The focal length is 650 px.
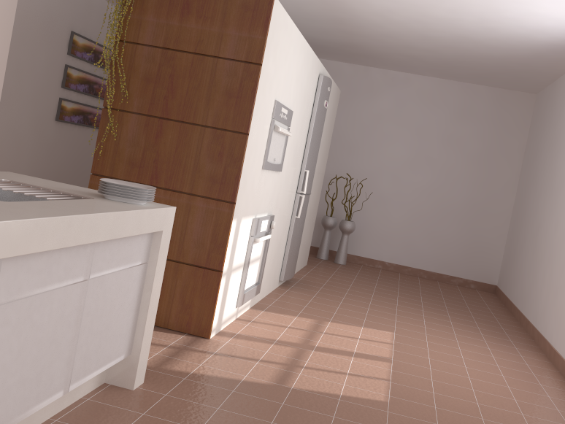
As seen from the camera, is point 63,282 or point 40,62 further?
point 40,62

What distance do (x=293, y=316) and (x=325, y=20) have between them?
298cm

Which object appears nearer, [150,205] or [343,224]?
[150,205]

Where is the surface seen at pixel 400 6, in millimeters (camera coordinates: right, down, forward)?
(948, -1656, 5141)

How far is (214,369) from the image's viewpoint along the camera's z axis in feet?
10.7

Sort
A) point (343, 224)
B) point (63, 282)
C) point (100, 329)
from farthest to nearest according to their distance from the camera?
point (343, 224) → point (100, 329) → point (63, 282)

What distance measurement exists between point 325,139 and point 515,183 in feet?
8.76

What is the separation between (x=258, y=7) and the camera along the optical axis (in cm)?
363

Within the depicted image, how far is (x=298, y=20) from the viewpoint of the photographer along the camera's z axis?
251 inches

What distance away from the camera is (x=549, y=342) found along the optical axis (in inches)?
198

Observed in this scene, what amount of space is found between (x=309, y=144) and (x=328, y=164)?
2.72 meters

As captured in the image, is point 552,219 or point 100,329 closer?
point 100,329

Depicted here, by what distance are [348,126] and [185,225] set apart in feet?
15.9

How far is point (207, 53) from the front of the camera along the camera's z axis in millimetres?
3698

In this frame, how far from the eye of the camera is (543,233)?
5.97 metres

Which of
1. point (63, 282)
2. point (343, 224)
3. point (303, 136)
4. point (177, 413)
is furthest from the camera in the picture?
point (343, 224)

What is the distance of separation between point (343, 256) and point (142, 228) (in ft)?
18.2

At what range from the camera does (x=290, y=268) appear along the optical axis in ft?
19.2

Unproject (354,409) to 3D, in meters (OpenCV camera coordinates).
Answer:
(0.34, 0.93, 3.07)

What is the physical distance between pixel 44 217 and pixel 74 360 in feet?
2.22

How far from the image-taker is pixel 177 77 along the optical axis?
12.3ft

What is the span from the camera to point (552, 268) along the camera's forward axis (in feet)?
17.7

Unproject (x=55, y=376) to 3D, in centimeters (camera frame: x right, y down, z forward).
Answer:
(-75, 54, 217)
